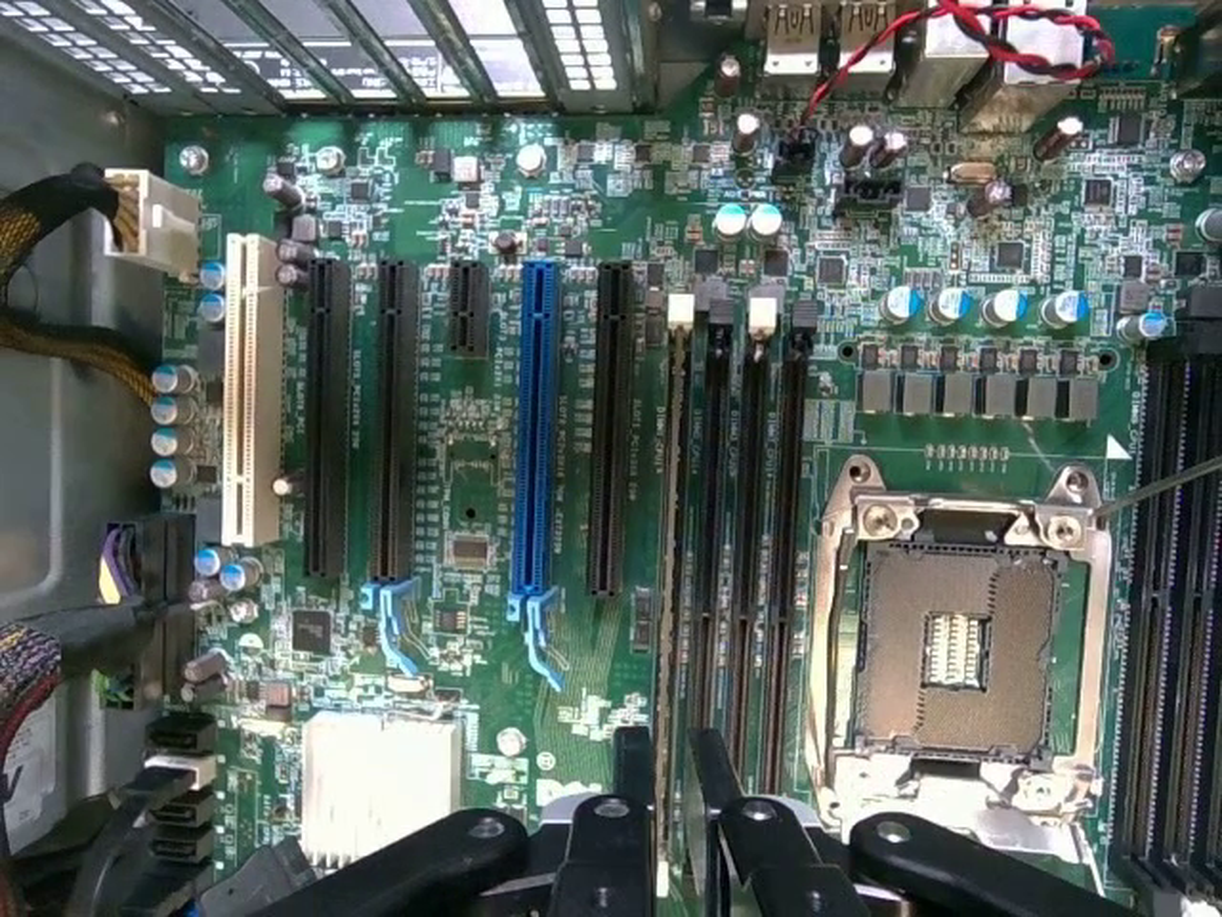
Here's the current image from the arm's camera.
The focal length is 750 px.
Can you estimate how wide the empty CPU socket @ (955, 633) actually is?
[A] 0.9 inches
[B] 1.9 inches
B

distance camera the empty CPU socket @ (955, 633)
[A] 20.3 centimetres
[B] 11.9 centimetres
A

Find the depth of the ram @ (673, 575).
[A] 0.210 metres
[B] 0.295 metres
A

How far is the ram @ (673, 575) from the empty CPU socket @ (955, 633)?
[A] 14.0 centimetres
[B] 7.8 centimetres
B

